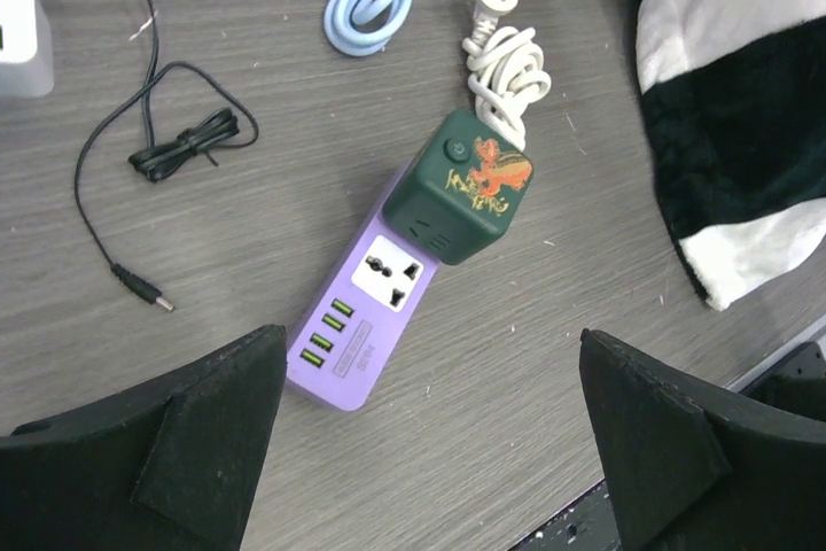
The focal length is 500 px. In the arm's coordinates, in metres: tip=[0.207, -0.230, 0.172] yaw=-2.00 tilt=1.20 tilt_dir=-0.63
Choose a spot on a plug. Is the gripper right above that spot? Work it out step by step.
Plug: at (348, 333)
Where the gripper would land: (323, 372)
Offset right in the image ≈ 0.012 m
Offset up in the image ≈ 0.022 m
Image right, in the arm's axes = (cos(yaw), sin(yaw)) = (cos(-2.00), sin(-2.00)) = (-0.416, -0.909)
Image up, in the arm's axes = (-sin(yaw), cos(yaw)) = (0.909, -0.416)
Move = offset right × image right + offset up × image up = 0.012 × (-0.416, -0.909) + 0.022 × (0.909, -0.416) = (0.015, -0.020) m
Target = tip + move = (0.207, -0.230) + (0.015, -0.020) = (0.222, -0.250) m
Distance to move = √(0.015² + (-0.020)²) = 0.025 m
Lined up (within 0.02 m)? 0.025 ≥ 0.02, so no
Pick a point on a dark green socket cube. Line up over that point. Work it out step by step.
Dark green socket cube: at (456, 198)
Where the gripper would land: (323, 372)
Offset right in the image ≈ 0.043 m
Offset up in the image ≈ 0.081 m
Image right, in the arm's axes = (cos(yaw), sin(yaw)) = (cos(-2.00), sin(-2.00)) = (-0.416, -0.909)
Image up, in the arm's axes = (-sin(yaw), cos(yaw)) = (0.909, -0.416)
Move = offset right × image right + offset up × image up = 0.043 × (-0.416, -0.909) + 0.081 × (0.909, -0.416) = (0.056, -0.073) m
Target = tip + move = (0.207, -0.230) + (0.056, -0.073) = (0.263, -0.303) m
Distance to move = √(0.056² + (-0.073)²) = 0.092 m
Lined up already (within 0.02 m)? 0.092 ≥ 0.02, so no
